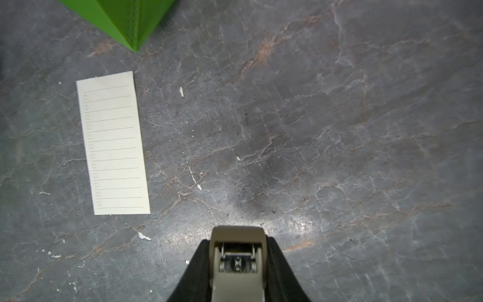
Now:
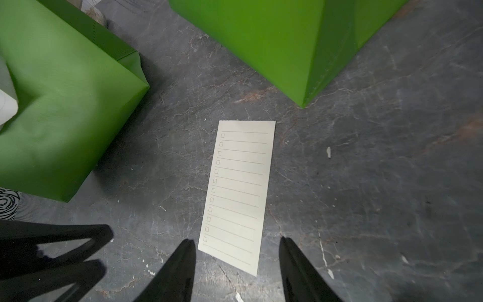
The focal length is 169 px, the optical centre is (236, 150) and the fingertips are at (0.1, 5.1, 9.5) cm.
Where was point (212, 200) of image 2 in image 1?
[94, 166]
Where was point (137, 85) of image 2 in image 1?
out of view
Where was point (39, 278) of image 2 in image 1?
out of view
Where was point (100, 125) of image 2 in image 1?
out of view
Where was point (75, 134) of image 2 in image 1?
out of view
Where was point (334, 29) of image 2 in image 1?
out of view
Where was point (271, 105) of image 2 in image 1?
[124, 54]
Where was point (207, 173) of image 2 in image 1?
[81, 141]
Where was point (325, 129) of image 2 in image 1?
[175, 71]
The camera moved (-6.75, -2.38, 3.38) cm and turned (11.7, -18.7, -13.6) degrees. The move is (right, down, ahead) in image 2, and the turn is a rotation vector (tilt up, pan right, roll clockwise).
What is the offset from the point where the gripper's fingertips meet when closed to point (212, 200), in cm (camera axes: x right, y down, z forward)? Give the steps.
Same point in image 1: (94, 166)
Lens distortion: small
Without the rotation = (94, 166) rotated by (-11.7, 18.7, 13.6) degrees = (165, 173)
Shift in x = 165 - 212 = -47 px
Pixels from centre = 165 - 236 = -71 px
Depth = (focal length * move right - pixels from centre * move ahead) / shift = (169 * (-6.75) - (-71) * 3.38) / (-47) = (-1140.75 - (-239.98)) / (-47) = -900.77 / (-47) = 19.2 cm
Right of the camera: about -2.7 cm
Down from the camera: about 5.3 cm
From the fingertips = (right, down, depth) - fingertips = (-2.7, 5.3, 19.2) - (0.1, 5.1, 9.5) = (-2.8, 0.2, 9.7) cm
Between the fingers? no
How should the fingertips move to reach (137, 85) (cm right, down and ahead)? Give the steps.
Same point in image 1: out of view, so can't triangulate
Depth by eye: about 22.6 cm
Right of the camera: about -13.3 cm
Down from the camera: about -8.1 cm
From the fingertips = (right, down, depth) - fingertips = (-13.3, -8.1, 22.6) - (0.1, 5.1, 9.5) = (-13.4, -13.2, 13.1) cm
Between the fingers? no
